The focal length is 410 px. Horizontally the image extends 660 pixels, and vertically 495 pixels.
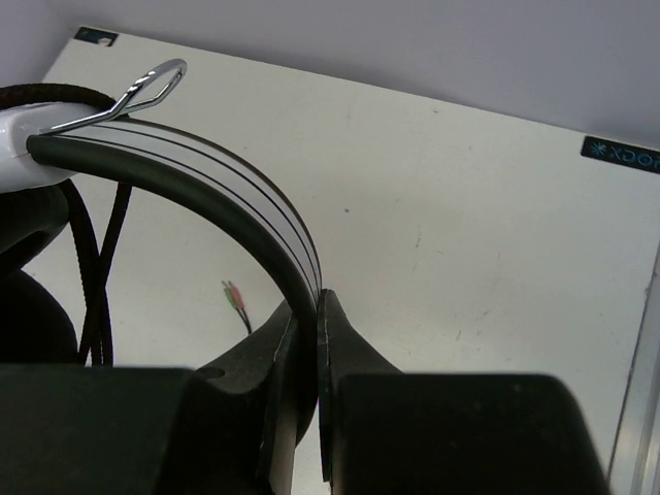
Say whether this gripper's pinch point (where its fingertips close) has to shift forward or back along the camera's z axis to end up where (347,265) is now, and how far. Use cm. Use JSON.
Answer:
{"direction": "forward", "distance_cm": 41.5}

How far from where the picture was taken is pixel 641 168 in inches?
20.77

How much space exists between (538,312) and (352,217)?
274mm

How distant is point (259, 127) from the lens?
67.0cm

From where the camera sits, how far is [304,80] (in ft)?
2.238

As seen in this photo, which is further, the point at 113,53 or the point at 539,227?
the point at 113,53

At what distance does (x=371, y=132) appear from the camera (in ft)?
2.048

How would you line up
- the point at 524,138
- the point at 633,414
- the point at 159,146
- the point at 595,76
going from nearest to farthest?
the point at 159,146 < the point at 633,414 < the point at 595,76 < the point at 524,138

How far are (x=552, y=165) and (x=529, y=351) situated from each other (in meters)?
0.257

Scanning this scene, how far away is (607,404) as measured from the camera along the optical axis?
0.451 meters

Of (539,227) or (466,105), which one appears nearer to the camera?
(539,227)

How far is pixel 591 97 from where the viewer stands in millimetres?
510

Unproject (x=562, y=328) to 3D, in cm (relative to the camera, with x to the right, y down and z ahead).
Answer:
(28.1, 9.1, 48.5)

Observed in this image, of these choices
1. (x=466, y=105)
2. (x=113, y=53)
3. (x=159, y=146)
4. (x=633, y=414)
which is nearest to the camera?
(x=159, y=146)

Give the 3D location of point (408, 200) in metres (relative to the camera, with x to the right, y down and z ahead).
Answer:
(0.112, -0.076, 0.577)

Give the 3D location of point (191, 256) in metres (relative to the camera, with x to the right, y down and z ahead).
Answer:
(-0.212, 0.004, 0.617)

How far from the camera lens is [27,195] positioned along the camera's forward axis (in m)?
0.119

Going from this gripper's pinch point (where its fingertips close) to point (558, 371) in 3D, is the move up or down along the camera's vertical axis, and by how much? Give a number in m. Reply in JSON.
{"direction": "down", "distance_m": 0.122}

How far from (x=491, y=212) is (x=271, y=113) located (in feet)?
1.262

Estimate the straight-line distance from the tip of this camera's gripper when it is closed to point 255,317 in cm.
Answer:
43.3

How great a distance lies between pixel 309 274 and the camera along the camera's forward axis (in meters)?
0.115

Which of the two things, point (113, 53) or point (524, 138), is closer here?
point (524, 138)

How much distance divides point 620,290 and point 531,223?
0.425 feet

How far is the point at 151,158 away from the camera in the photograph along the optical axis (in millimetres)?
93

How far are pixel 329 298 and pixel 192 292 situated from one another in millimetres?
512

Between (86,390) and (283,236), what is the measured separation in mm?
77

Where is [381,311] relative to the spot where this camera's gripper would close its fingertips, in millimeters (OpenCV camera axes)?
(73, 60, 385)
